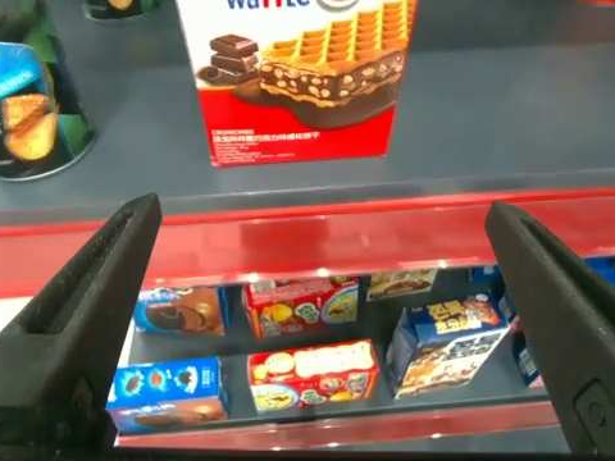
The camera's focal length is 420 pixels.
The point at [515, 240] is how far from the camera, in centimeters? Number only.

11.2

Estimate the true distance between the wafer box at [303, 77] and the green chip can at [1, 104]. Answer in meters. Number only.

0.140

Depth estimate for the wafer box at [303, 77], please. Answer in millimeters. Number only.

187

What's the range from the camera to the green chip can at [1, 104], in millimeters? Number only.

187

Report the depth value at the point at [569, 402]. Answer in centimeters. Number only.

9.0

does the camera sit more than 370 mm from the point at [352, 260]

No.

